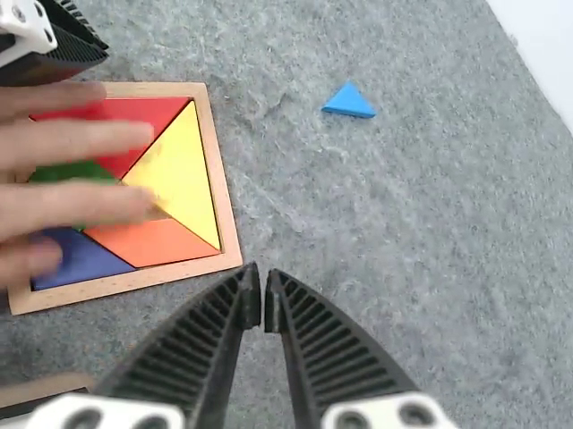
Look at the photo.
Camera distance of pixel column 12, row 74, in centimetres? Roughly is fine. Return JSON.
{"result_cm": 16}

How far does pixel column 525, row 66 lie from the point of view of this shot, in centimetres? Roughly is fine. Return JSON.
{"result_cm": 44}

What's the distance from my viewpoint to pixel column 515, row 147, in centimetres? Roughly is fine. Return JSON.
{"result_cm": 40}

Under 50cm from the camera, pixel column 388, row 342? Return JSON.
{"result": true}

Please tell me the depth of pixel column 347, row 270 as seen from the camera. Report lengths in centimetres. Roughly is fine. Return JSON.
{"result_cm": 29}

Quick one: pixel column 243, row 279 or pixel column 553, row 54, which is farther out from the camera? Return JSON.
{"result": "pixel column 553, row 54"}

